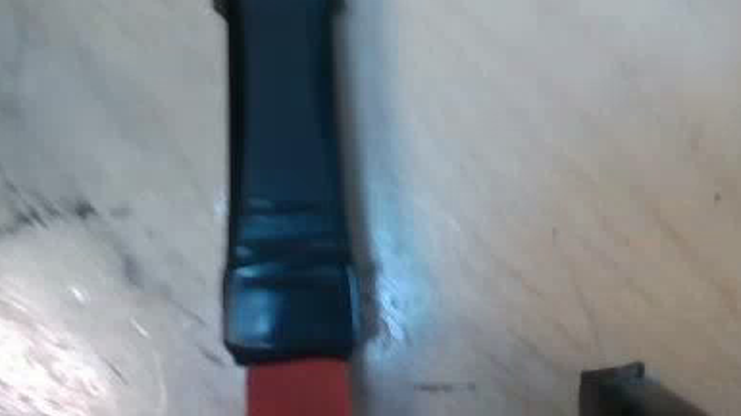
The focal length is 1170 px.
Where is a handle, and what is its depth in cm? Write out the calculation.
Pixel: (291, 282)
Edge pixels: (231, 166), (339, 164)
Size in the image = √((339 - 231)² + (166 - 164)²) = 108 px
Actual size ≈ 2.0 cm
Depth = focal length × actual size / size in the image = 1170 × 2.0 / 108 = 21.7 cm
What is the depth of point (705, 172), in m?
0.228
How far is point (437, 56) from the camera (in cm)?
23.7
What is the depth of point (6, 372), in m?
0.251
